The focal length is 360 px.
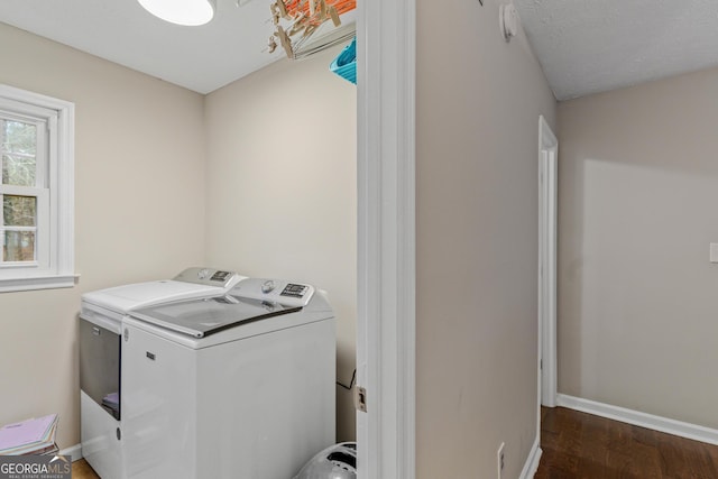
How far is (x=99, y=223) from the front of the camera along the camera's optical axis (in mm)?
2168

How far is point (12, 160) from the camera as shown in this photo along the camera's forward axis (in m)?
1.96

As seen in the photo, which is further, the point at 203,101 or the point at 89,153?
the point at 203,101

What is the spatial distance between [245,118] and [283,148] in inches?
17.8

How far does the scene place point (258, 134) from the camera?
90.6 inches

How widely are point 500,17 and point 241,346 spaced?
5.19 ft

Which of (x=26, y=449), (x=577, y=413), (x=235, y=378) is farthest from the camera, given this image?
(x=577, y=413)

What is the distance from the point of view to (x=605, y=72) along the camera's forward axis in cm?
217

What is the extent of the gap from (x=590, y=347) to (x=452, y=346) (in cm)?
208

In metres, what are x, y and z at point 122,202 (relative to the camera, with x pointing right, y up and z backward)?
(-1.49, 0.23, -2.27)

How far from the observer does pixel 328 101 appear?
6.32 ft

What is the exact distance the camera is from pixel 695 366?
2199 millimetres

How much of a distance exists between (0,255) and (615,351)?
3.75m

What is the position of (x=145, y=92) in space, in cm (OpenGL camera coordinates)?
(-140, 96, -236)

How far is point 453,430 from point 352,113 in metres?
1.46

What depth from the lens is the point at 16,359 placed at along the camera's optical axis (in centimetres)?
190

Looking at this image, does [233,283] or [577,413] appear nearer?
[233,283]

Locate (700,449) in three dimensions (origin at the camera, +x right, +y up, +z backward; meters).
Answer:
(2.00, -1.23, -2.10)

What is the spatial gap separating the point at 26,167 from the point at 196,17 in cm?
142

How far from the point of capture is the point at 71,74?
205 centimetres

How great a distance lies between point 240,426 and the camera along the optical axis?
1.33 meters

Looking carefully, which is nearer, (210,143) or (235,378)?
(235,378)

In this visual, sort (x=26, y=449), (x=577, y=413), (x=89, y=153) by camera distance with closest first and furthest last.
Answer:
(x=26, y=449) → (x=89, y=153) → (x=577, y=413)
